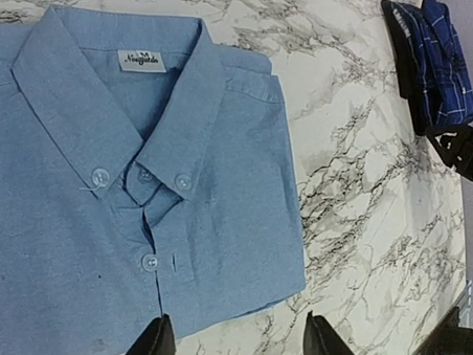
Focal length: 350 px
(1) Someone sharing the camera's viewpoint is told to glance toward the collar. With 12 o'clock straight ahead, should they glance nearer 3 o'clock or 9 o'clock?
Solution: 9 o'clock.
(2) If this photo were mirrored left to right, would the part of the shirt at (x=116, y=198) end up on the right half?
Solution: Yes.
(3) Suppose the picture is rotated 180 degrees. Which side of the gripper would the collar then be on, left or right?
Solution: Right.
